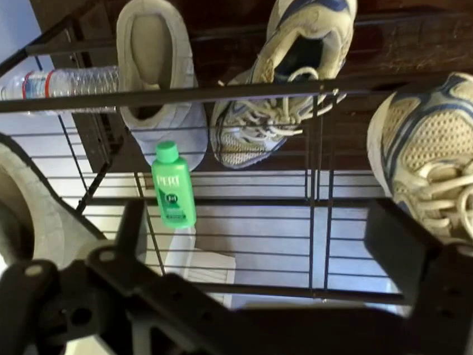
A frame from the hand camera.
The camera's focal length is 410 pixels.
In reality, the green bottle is 39 millimetres wide.
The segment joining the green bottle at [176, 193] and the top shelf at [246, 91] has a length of 130 millimetres.
